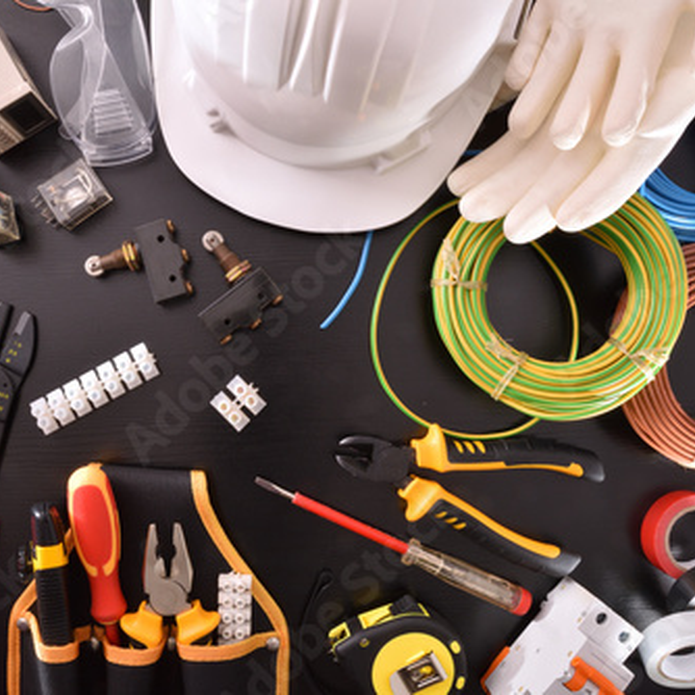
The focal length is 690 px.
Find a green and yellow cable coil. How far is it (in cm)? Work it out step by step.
Position in the image: (573, 375)
Edges: (442, 336), (685, 304)
Size in pixels = sqrt((685 - 442)**2 + (336 - 304)**2) = 245 px
Physical size ~ 14.7 cm
Depth = focal length * physical size / size in pixels = 690 * 14.7 / 245 = 41.4 cm
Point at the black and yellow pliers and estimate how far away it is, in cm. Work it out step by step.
Position in the image: (469, 458)
Edges: (338, 452), (602, 479)
Size in pixels = sqrt((602 - 338)**2 + (479 - 452)**2) = 265 px
Physical size ~ 16.8 cm
Depth = focal length * physical size / size in pixels = 690 * 16.8 / 265 = 43.7 cm
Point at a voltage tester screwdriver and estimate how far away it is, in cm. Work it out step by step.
Position in the image: (421, 556)
Edges: (256, 479), (529, 606)
Size in pixels = sqrt((529 - 256)**2 + (606 - 479)**2) = 301 px
Physical size ~ 19.1 cm
Depth = focal length * physical size / size in pixels = 690 * 19.1 / 301 = 43.8 cm
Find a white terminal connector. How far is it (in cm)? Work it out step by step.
Position in the image: (94, 390)
Edges: (36, 421), (152, 356)
Size in pixels = sqrt((152 - 36)**2 + (421 - 356)**2) = 133 px
Physical size ~ 8.6 cm
Depth = focal length * physical size / size in pixels = 690 * 8.6 / 133 = 44.6 cm
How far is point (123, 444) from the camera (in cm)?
45.5
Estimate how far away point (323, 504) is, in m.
0.453
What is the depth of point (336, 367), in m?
0.454
